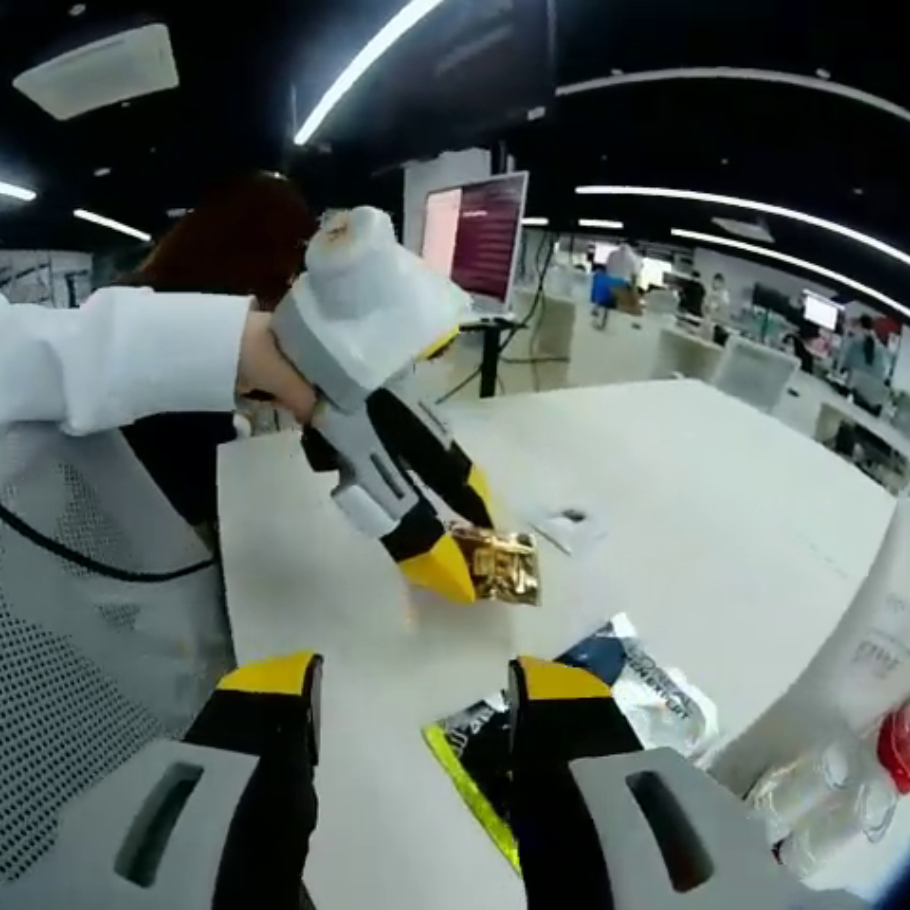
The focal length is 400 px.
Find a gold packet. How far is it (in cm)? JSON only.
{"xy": [503, 564], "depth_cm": 23.7}
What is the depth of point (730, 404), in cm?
73.1
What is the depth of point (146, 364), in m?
0.169
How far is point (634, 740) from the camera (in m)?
0.057
